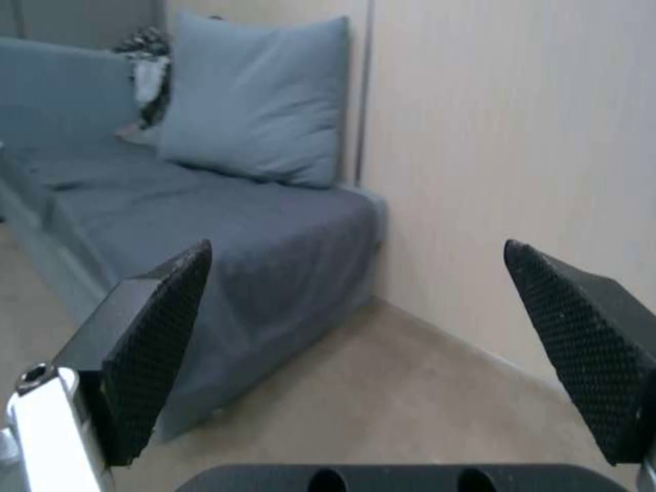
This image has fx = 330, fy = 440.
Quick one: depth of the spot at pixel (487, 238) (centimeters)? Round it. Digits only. 96
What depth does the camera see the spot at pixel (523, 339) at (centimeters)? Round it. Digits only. 95
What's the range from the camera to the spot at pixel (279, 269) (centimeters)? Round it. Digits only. 70
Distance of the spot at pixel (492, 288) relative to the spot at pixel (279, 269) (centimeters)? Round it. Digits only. 64
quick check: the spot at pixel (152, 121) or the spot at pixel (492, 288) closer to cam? spot at pixel (492, 288)
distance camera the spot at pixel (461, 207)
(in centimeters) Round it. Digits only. 98
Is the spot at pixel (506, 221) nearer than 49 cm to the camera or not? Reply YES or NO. NO
